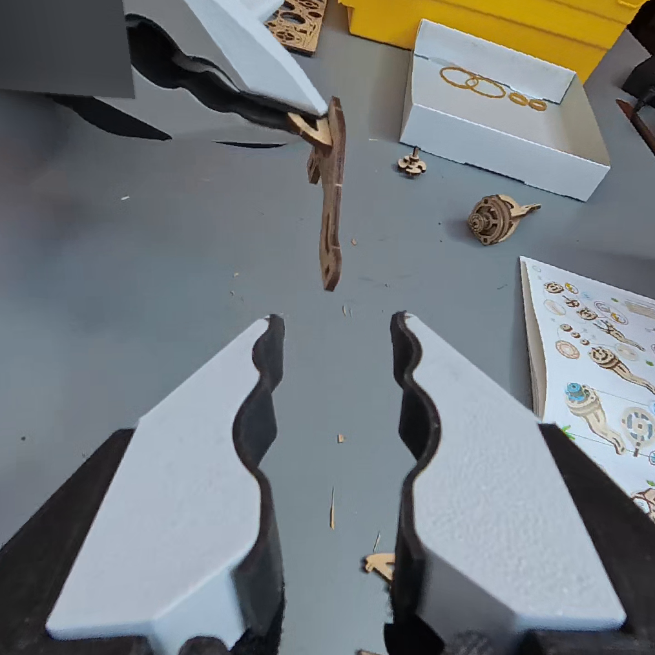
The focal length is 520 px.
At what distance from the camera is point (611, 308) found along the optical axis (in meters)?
0.345

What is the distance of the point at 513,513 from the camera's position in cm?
7.4

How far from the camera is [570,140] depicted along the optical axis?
50.5 centimetres

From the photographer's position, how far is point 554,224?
16.04 inches

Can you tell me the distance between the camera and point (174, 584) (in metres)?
0.066

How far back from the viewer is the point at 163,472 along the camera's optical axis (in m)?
0.083

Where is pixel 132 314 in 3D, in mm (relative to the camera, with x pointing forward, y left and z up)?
(261, 95, 4)

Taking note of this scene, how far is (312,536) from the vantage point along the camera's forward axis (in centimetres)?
20.7

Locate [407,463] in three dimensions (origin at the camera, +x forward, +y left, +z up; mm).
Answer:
(240, -38, -66)

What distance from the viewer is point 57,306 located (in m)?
0.254

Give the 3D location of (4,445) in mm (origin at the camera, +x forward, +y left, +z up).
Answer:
(206, 126, -48)

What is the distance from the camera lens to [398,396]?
0.264m

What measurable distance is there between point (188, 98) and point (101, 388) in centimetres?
12.5
